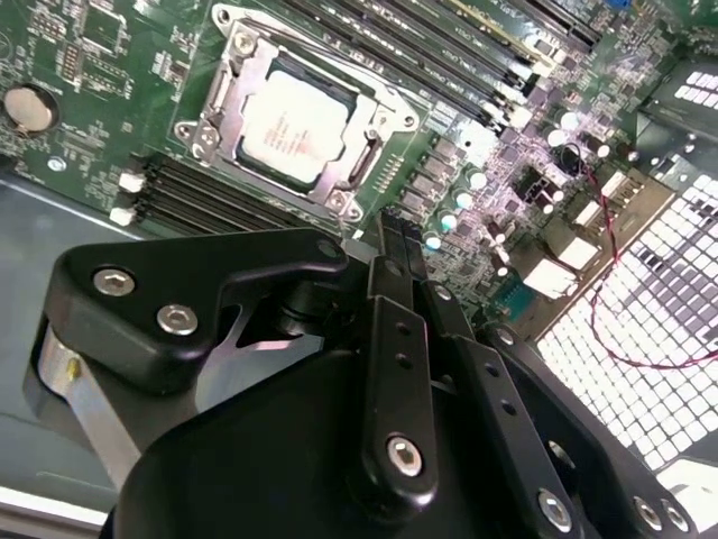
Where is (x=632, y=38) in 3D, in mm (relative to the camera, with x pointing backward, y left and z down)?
(-197, -123, -102)

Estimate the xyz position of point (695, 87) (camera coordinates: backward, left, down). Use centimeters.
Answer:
(-18.8, -14.4, -7.7)

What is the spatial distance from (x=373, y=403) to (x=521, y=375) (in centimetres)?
5.2

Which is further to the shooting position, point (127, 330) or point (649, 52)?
point (649, 52)

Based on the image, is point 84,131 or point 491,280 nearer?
point 84,131

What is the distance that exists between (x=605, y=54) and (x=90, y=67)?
0.234m

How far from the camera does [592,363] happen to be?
7.99 inches

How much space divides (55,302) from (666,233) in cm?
22.4

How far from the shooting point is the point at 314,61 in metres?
0.197

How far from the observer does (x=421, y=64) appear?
0.655ft

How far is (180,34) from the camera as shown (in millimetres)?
194

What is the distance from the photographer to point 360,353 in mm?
87

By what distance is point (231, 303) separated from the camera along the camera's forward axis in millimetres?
89

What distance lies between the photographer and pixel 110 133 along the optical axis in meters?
0.216

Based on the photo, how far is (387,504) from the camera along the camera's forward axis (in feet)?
0.191

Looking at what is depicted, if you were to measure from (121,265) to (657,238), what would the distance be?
21.5cm

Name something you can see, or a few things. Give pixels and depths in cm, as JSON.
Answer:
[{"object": "cpu", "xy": [294, 126], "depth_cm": 20.8}]

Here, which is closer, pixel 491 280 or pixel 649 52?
pixel 649 52
